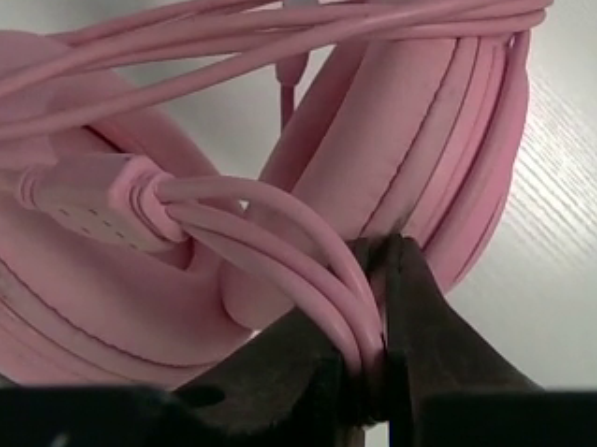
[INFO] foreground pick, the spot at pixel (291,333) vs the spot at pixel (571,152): the spot at pixel (291,333)
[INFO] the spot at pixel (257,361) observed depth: 8.8 centimetres
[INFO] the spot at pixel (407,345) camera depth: 9.0 centimetres
